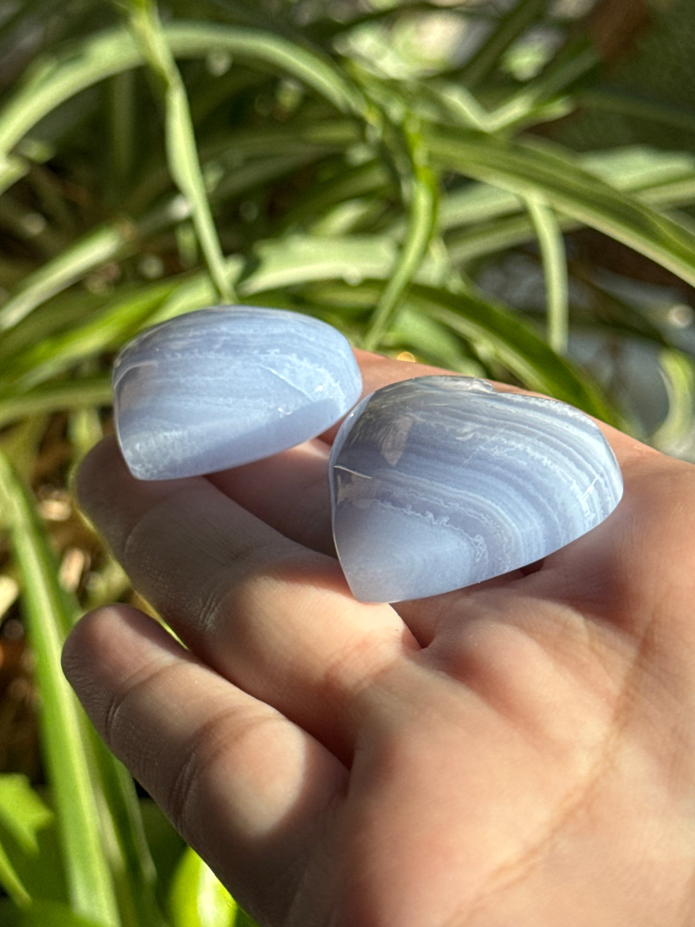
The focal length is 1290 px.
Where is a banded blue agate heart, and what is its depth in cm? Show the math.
Location: (461, 485)
Edges: (333, 510), (613, 457)
Size in the image = sqrt((613 - 333)**2 + (510 - 457)**2) = 285 px
Physical size ~ 3.7 cm
Depth = focal length * physical size / size in the image = 1290 * 3.7 / 285 = 16.7 cm
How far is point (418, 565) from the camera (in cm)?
16.4
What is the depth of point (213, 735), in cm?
15.4
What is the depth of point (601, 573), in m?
0.169
